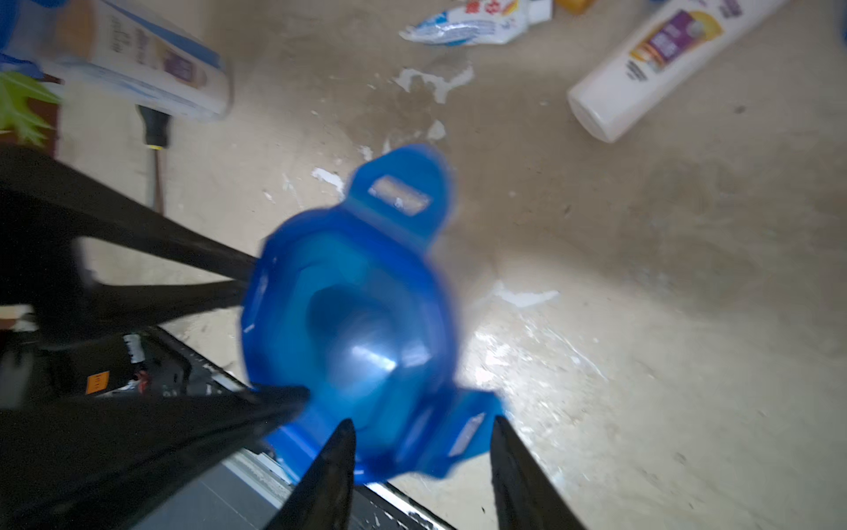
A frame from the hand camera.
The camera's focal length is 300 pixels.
Q1. In the direction the gripper is pointing, how far off is the screwdriver at pixel 156,138 in cm? A rough figure will do. Use a full sentence.
A1. The remaining forward travel before the fingers are even with the screwdriver at pixel 156,138 is 29 cm.

Q2. What about the white bottle at pixel 664,59, within 44 cm of the jaw tips?
A2. Yes.

Q3. Depth of the toothpaste tube at pixel 476,22 from the viewer in cm? A rough figure will do. Use a full sentence.
A3. The camera sees the toothpaste tube at pixel 476,22 at a depth of 20 cm.

Q4. How much lateral travel brings the tool tip in line with the toothpaste tube at pixel 476,22 in cm? A rough figure will do. Use a full sentence.
A4. Seen from the wrist camera, the toothpaste tube at pixel 476,22 is offset from the fingertips by 4 cm right.

Q5. What's the planar correction from the current tool axis to the screwdriver at pixel 156,138 in cm? A rough figure will do. Use a full sentence.
A5. To line the gripper up with the screwdriver at pixel 156,138, it should move 30 cm left and 6 cm up.

